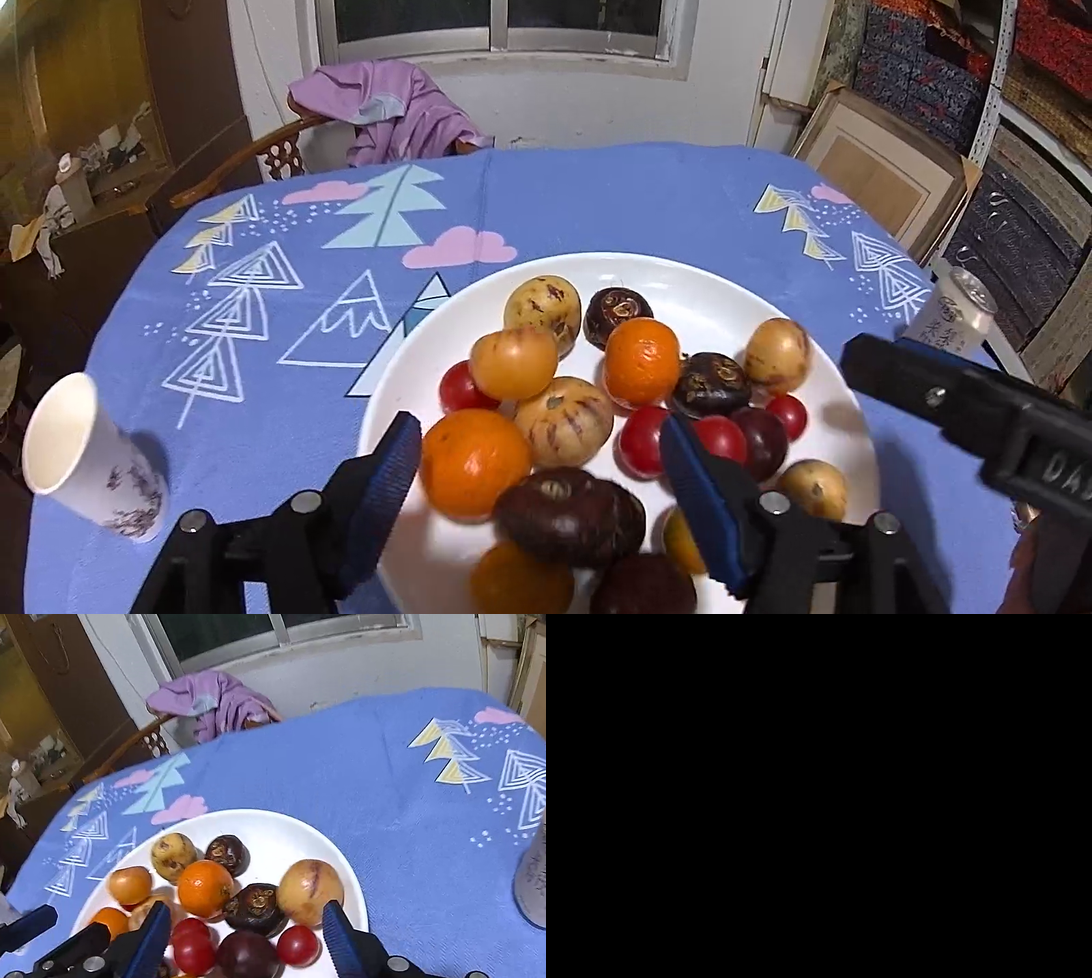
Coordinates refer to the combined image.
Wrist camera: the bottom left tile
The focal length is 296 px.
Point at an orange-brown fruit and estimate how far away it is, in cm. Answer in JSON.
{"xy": [309, 884], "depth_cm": 17.8}
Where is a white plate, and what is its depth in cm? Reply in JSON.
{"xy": [347, 877], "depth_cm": 19.0}
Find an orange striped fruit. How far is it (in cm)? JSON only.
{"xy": [130, 884], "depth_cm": 22.5}
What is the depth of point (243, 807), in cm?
33.8
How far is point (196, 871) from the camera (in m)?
0.219
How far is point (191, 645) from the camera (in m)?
1.197
